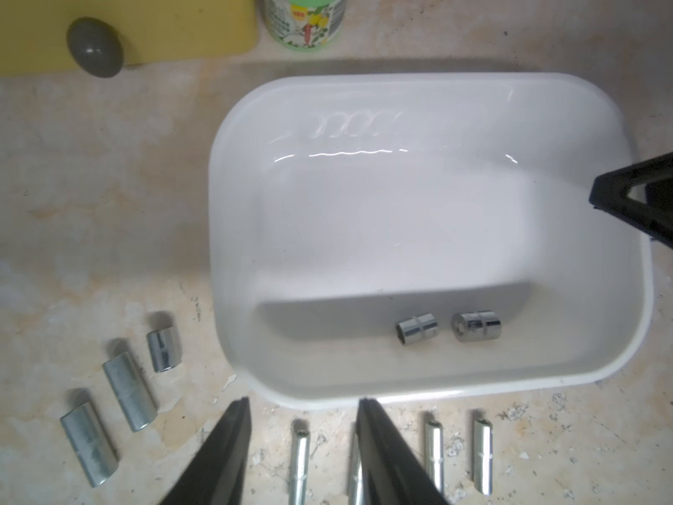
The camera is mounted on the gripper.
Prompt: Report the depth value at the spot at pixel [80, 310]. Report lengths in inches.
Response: 7.3 in

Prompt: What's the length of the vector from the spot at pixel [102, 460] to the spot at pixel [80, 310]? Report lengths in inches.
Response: 3.7 in

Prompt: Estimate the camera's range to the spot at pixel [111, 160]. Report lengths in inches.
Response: 7.6 in

